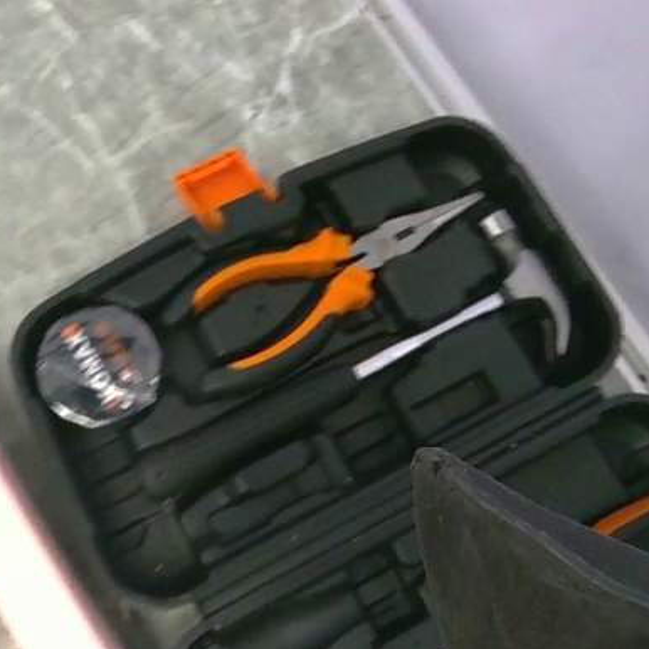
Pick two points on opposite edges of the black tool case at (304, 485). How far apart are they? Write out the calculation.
True size ≈ 24.3 cm
Opposite edges: (108, 572), (617, 348)
Size in pixels = sqrt((617 - 108)^2 + (572 - 348)^2) = 556 px
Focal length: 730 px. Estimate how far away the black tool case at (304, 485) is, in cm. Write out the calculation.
Depth = focal length * true size / size in pixels = 730 * 24.3 / 556 = 31.9 cm
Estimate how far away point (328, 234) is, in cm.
33.5
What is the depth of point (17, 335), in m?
0.313
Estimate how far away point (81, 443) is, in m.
0.328
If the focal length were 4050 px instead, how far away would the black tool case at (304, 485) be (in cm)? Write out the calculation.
Depth = focal length * true size / size in pixels = 4050 * 24.3 / 556 = 177.0 cm
